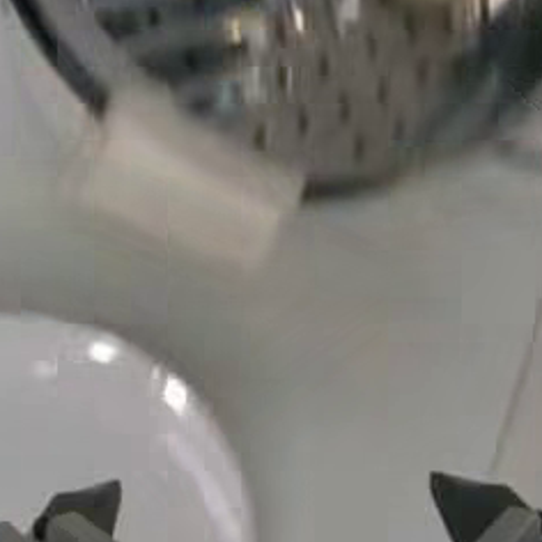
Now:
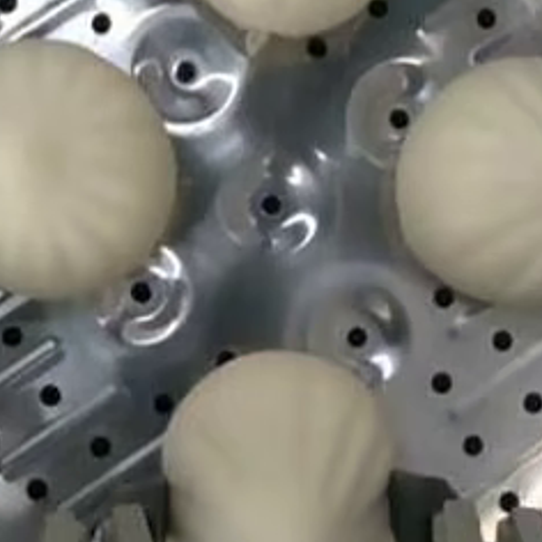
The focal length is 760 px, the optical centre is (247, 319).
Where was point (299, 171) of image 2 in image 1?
out of view
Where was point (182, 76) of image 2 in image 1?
out of view
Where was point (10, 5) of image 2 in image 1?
out of view
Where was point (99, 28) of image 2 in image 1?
out of view
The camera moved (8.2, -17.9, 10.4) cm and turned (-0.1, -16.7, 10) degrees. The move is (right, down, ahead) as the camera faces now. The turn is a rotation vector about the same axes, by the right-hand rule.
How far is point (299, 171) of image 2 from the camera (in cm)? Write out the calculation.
In image 1: out of view, so can't triangulate
Estimated depth: about 24.9 cm
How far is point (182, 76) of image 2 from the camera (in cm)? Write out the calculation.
In image 1: out of view, so can't triangulate
Estimated depth: about 25.0 cm
